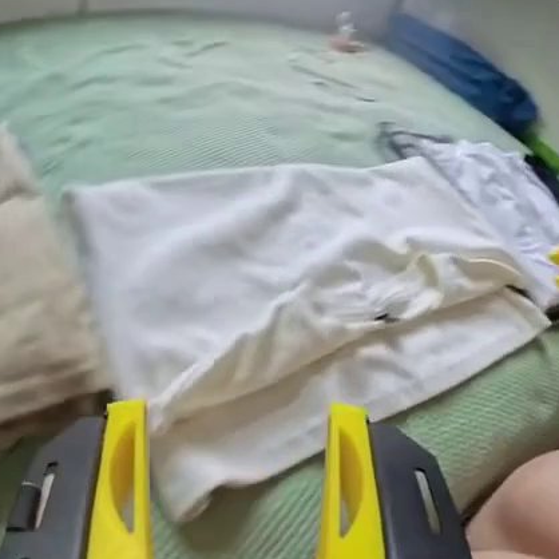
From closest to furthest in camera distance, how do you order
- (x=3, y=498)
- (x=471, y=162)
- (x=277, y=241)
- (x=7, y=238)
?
(x=3, y=498)
(x=7, y=238)
(x=277, y=241)
(x=471, y=162)

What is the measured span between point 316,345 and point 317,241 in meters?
0.151

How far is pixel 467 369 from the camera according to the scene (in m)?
0.408

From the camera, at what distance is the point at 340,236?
1.596ft

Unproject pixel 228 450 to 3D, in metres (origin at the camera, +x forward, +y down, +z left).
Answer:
(0.272, 0.132, 0.040)

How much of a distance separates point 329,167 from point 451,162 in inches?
8.79

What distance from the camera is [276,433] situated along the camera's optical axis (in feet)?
0.956

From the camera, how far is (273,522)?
24.5 cm

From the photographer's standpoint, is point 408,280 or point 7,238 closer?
point 7,238

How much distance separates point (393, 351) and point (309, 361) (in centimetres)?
10.0

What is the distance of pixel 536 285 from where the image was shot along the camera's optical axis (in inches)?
20.96

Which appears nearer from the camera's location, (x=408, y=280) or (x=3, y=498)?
(x=3, y=498)

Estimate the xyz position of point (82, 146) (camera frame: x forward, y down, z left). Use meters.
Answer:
(0.497, -0.208, 0.265)

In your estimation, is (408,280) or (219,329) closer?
(219,329)

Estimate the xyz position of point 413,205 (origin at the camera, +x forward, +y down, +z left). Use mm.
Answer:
(606, -128, -212)

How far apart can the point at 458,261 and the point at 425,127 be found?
24.03 inches

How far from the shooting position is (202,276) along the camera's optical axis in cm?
36.4

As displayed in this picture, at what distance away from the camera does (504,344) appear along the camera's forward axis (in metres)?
0.460

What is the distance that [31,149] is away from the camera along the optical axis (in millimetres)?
481

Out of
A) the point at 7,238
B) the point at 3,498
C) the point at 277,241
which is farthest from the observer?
the point at 277,241

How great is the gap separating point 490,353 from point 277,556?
1.195 feet

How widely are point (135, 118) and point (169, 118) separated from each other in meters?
0.053

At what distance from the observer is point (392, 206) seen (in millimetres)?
599
